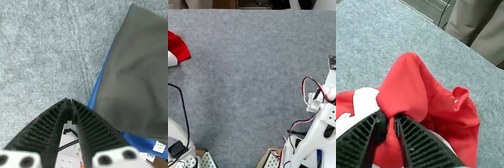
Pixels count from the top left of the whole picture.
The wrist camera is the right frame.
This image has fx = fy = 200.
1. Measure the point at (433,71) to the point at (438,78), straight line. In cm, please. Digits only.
2.0
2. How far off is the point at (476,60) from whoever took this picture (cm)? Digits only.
46.0
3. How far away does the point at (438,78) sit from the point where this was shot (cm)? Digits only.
42.7
